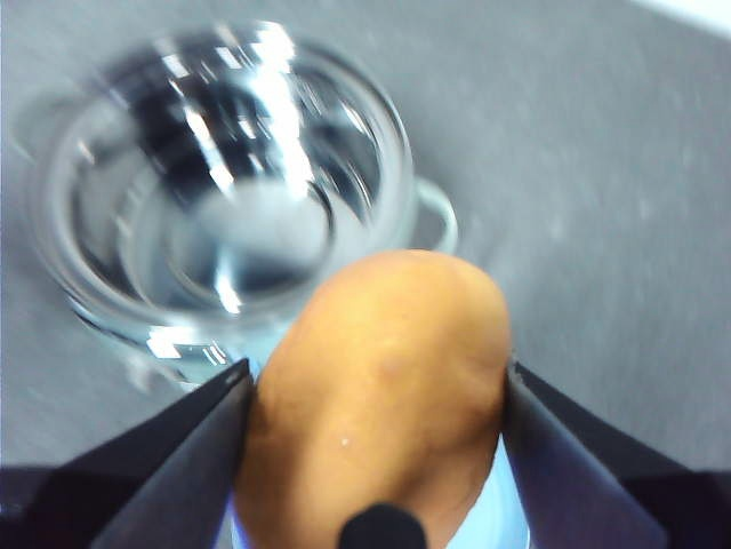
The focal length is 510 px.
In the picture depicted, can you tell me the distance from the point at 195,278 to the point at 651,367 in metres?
0.372

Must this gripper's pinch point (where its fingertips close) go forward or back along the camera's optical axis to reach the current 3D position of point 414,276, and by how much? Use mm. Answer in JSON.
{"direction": "back", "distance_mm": 22}

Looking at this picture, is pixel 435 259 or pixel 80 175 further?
pixel 80 175

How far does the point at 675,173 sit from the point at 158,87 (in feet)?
1.496

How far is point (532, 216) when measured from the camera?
46.7 cm

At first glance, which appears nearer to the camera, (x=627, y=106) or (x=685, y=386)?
(x=685, y=386)

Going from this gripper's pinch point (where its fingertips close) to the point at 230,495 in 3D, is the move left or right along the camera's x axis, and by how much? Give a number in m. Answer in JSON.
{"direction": "left", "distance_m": 0.032}

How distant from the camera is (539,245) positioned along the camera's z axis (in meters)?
0.456

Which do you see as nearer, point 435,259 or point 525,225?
point 435,259

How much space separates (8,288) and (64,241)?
16.9 centimetres

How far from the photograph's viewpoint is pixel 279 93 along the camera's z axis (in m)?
0.382

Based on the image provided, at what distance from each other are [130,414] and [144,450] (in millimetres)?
343

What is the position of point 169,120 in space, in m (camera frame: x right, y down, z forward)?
(-0.151, -0.112, 0.382)

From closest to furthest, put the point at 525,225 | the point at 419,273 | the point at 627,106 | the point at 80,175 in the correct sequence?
the point at 419,273 → the point at 80,175 → the point at 525,225 → the point at 627,106

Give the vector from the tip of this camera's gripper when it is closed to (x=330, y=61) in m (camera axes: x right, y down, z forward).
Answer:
(-0.030, -0.170, 0.217)

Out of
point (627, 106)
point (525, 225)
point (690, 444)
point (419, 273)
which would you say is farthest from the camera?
point (627, 106)

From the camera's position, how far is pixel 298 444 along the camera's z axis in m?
0.098

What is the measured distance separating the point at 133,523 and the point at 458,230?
40.5 centimetres

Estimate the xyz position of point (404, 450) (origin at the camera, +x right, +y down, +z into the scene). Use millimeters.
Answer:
(5, 32, 94)

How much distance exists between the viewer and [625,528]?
0.077m

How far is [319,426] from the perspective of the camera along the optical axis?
96mm

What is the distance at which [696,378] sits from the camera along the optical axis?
16.33 inches

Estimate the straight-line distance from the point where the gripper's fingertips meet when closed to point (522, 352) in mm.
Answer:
311

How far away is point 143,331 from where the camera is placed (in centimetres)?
28.5

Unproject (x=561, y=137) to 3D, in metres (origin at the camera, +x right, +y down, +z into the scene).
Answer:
(0.181, -0.131, 0.501)

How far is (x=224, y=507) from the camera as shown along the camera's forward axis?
111mm

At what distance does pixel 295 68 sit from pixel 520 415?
31.2cm
